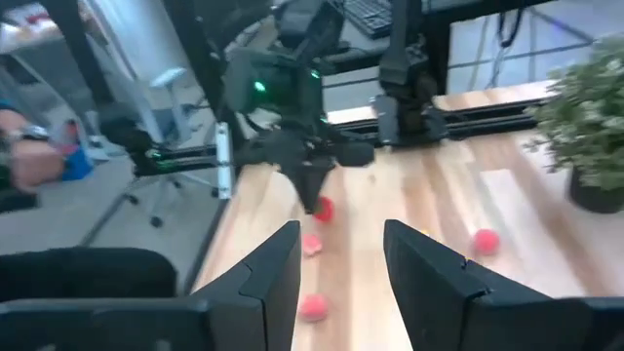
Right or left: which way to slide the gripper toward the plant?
right
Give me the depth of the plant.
34.6 centimetres
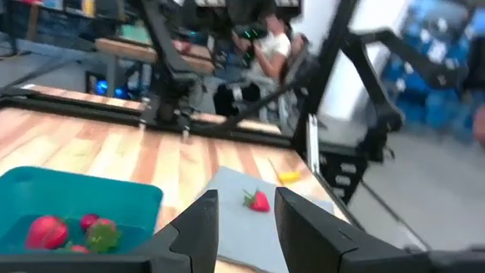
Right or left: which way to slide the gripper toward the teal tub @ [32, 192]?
left
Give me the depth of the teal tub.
34.2 centimetres
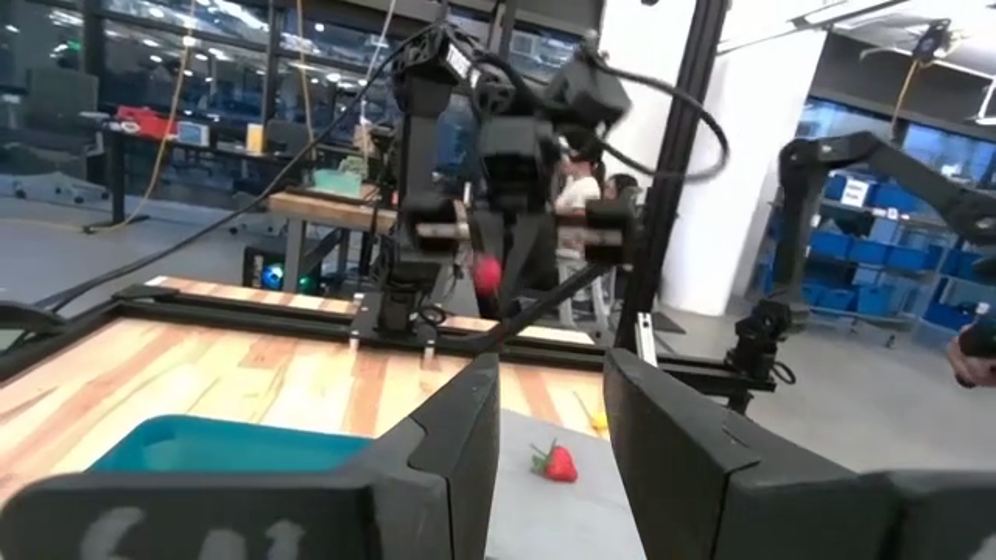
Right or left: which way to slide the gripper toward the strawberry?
right
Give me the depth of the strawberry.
49.8 centimetres
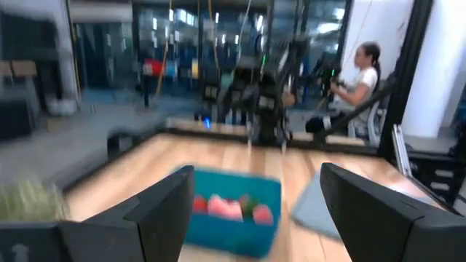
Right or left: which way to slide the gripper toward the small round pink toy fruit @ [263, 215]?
right
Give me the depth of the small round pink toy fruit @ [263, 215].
37.0 centimetres
